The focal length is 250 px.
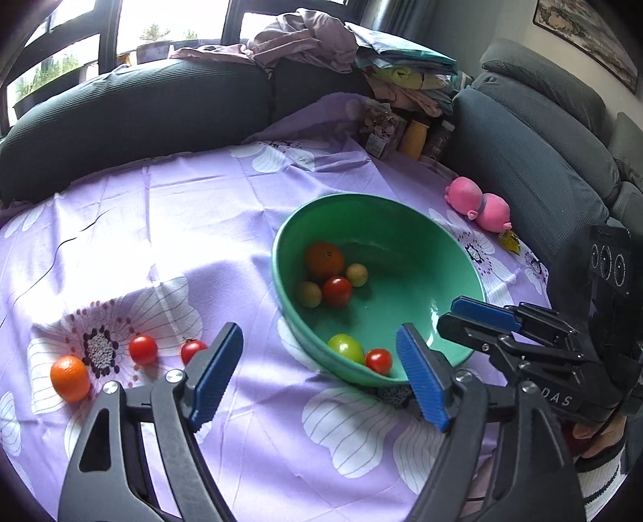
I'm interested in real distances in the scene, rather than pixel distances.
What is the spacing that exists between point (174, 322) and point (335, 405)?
157 mm

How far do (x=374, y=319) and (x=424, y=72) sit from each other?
65.4 centimetres

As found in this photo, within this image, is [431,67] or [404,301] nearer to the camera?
[404,301]

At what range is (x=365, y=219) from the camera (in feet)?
0.937

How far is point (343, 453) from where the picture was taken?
0.459ft

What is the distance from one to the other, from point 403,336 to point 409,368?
0.016 metres

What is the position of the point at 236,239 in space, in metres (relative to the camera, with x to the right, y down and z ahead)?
(-0.104, -0.028, 0.284)

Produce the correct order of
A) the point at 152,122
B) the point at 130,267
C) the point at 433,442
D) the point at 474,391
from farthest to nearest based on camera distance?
1. the point at 152,122
2. the point at 130,267
3. the point at 433,442
4. the point at 474,391

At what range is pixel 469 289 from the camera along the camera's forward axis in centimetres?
22.3

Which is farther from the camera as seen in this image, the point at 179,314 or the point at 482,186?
the point at 482,186

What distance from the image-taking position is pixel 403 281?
291 millimetres

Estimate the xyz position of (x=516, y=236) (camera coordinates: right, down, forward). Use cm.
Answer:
(53.6, -7.3, 52.6)

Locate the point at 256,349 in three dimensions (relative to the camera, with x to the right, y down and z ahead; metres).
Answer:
(-0.055, 0.072, 0.191)

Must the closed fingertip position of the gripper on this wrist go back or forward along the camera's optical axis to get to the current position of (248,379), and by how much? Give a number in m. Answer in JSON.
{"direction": "forward", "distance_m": 0.048}

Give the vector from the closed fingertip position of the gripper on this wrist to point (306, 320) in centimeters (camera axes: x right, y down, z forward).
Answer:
(-1.5, 2.1, 10.4)

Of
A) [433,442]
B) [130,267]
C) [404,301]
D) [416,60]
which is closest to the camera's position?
[433,442]

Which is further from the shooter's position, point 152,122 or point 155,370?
point 152,122

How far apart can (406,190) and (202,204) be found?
392 millimetres

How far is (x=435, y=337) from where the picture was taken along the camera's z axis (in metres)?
0.234

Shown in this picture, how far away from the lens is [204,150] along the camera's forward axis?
44.6 centimetres

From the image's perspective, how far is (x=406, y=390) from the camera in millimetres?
198

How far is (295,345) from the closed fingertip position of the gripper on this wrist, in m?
0.068

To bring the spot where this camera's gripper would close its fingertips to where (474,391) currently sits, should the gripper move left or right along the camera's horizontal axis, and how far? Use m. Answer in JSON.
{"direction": "right", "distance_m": 0.050}

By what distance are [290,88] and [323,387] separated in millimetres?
591

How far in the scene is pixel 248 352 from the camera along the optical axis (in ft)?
0.631

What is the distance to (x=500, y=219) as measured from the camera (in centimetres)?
45.2

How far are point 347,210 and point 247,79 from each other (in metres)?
0.422
